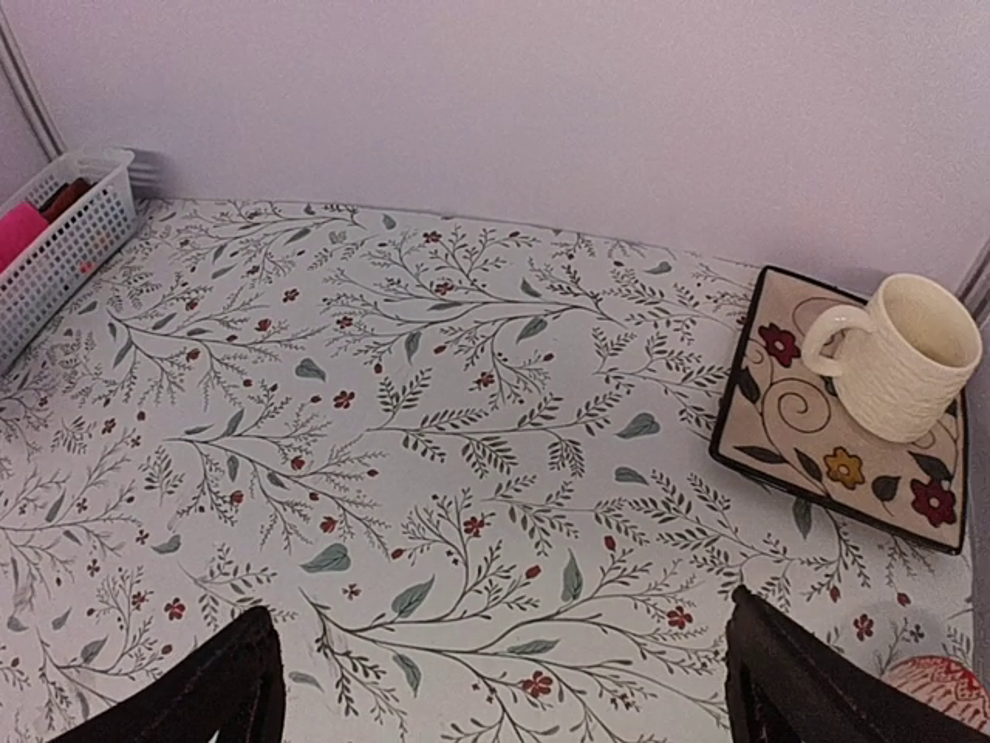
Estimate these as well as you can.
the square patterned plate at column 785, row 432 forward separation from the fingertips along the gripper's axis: 21.6 centimeters
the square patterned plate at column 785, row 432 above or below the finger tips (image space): Above
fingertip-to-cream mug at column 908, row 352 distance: 32.1 centimeters
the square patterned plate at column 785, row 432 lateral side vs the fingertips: Right
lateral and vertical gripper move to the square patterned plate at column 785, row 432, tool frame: 20.1 centimeters right and 9.4 centimeters down
